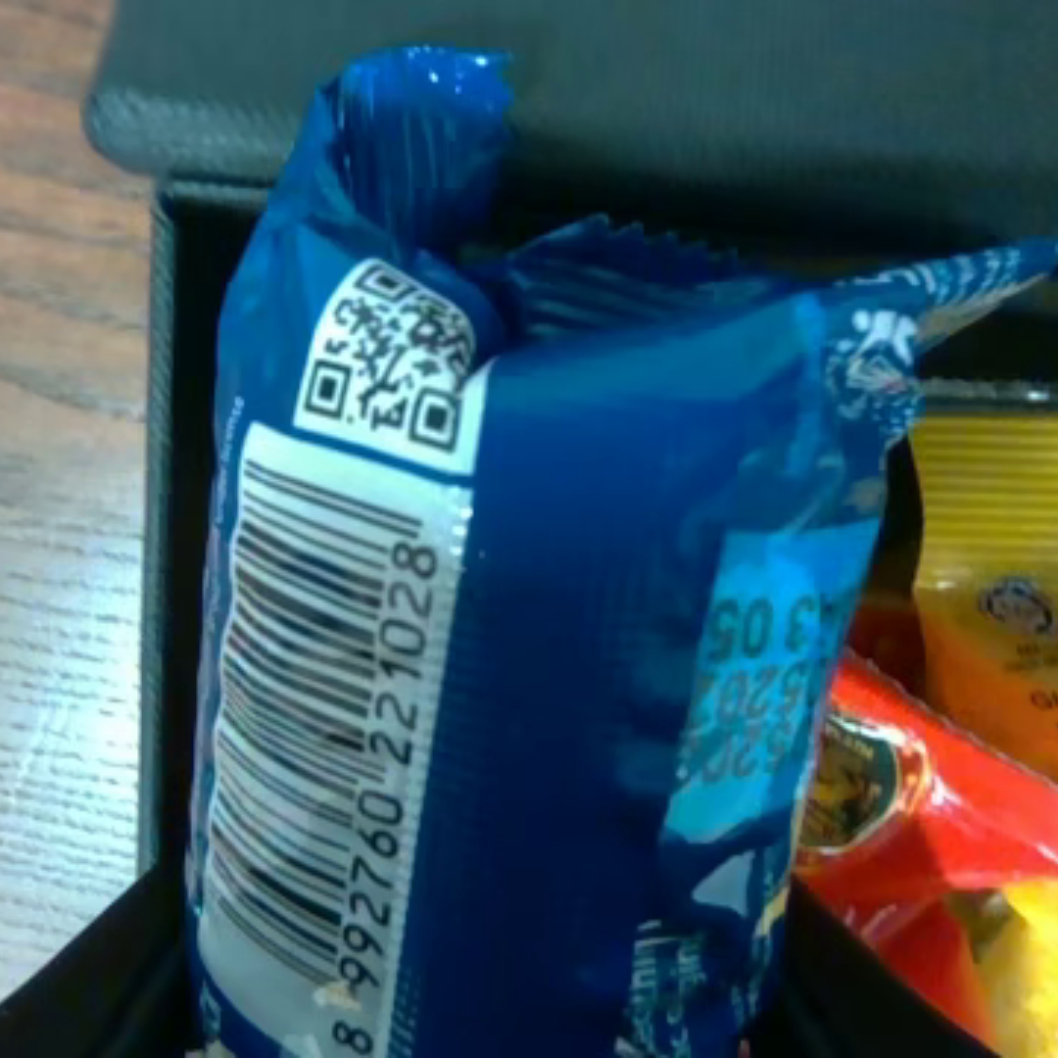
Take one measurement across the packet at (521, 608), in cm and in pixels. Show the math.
True size ≈ 4.3 cm
Opposite edges: (212, 504), (813, 707)
Size in pixels = √((813 − 212)² + (707 − 504)²) = 634 px
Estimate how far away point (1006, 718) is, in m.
0.12
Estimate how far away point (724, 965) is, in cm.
6.3
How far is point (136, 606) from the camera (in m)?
0.17
